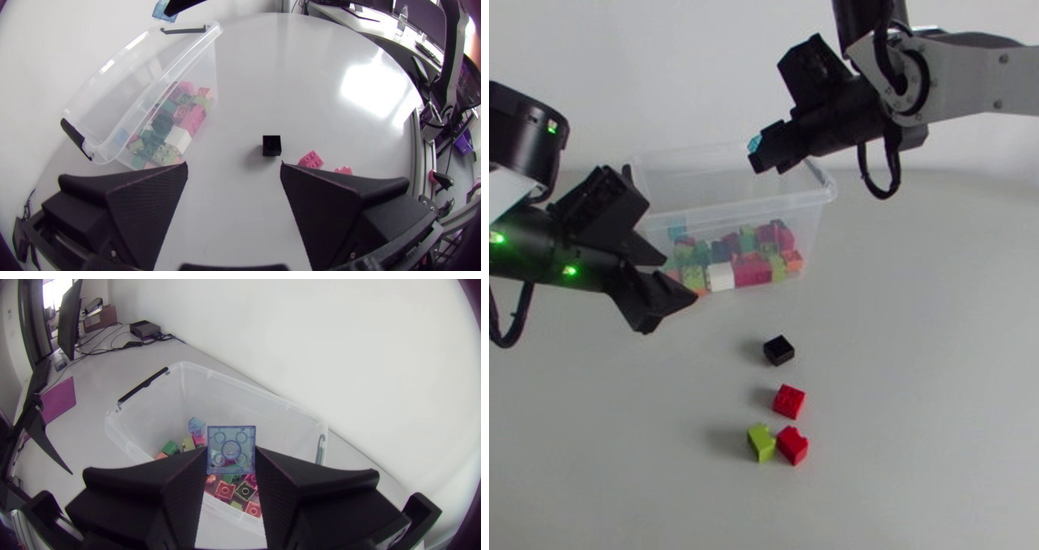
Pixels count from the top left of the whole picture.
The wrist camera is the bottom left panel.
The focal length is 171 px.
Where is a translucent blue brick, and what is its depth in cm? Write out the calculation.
Position in the image: (230, 447)
Edges: (231, 425), (231, 474)
Apparent size = 474 − 425 = 49 px
Physical size ≈ 3.0 cm
Depth = focal length × physical size / apparent size = 171 × 3.0 / 49 = 10.5 cm
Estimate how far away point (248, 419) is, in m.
0.301
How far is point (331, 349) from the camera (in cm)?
38.2
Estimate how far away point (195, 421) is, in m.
0.348
